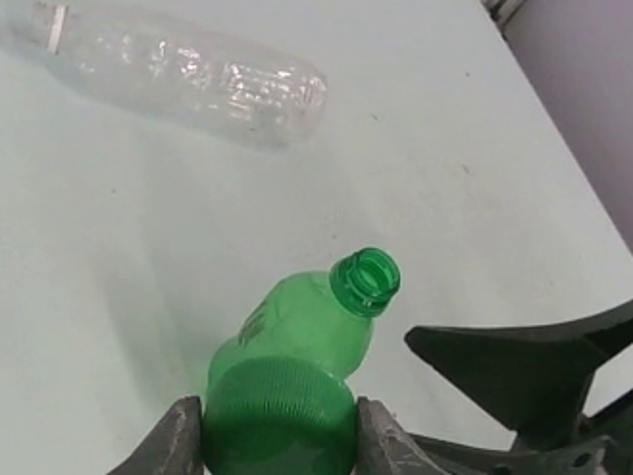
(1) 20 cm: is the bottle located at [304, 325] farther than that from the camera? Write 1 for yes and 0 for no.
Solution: 1
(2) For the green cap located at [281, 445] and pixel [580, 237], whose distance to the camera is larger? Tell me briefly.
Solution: It would be pixel [580, 237].
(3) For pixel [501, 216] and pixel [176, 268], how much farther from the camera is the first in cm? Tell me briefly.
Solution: 20.9 cm.
